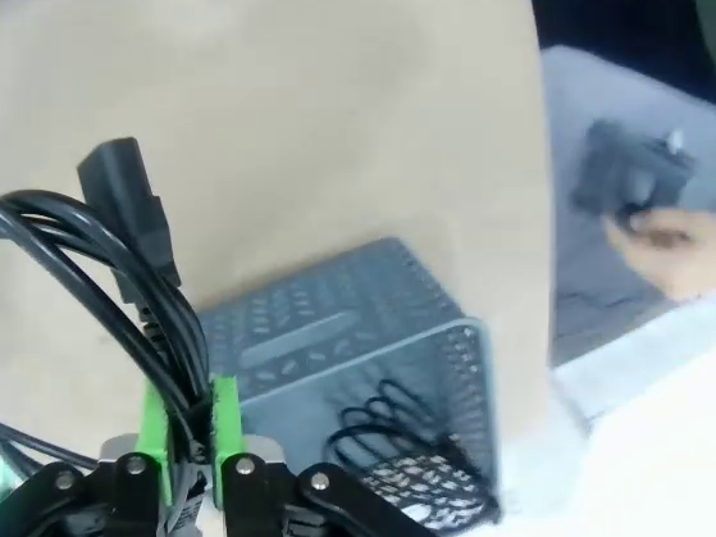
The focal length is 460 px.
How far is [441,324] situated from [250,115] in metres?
0.181

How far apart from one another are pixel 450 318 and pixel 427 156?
0.127 metres

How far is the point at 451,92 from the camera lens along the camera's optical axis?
1.009 ft

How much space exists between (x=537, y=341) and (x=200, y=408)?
1.342ft

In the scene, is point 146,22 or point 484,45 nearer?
point 146,22

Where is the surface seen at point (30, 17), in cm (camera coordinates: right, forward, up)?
(-21.5, 22.0, 17.0)

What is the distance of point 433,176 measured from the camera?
0.338 metres

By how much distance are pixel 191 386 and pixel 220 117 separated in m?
0.221

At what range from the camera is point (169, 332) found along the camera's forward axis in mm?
111

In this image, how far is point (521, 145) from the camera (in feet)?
1.106

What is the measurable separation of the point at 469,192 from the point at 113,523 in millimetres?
328

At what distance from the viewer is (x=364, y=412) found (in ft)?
1.509

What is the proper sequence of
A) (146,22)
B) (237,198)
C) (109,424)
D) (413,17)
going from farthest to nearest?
1. (109,424)
2. (237,198)
3. (413,17)
4. (146,22)

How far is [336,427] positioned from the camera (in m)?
0.464

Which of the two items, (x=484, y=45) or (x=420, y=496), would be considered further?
(x=420, y=496)

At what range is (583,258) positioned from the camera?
143.9cm

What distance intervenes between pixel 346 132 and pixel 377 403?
0.897ft

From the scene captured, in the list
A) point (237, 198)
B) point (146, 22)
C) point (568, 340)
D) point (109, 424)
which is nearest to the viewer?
point (146, 22)

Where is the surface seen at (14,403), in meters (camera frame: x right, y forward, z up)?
(-0.353, 0.371, -0.137)

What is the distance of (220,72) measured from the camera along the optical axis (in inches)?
10.73

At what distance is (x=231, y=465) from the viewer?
94 mm

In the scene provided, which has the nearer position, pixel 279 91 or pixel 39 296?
pixel 279 91

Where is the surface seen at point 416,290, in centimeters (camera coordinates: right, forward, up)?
(3.8, 30.1, -1.4)
